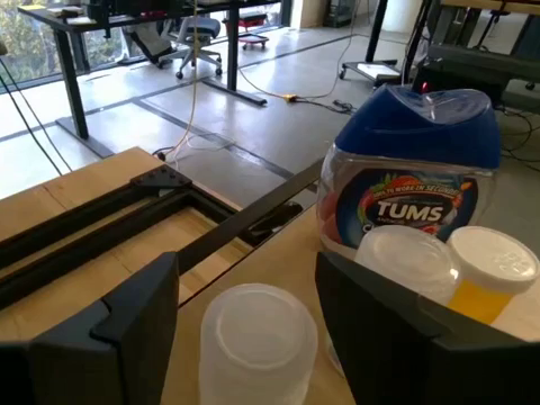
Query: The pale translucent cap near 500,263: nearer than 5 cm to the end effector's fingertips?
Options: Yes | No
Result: No
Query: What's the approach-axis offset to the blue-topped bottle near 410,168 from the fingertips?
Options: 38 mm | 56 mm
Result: 56 mm
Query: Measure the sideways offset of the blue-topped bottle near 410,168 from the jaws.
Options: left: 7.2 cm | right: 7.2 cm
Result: right: 7.2 cm
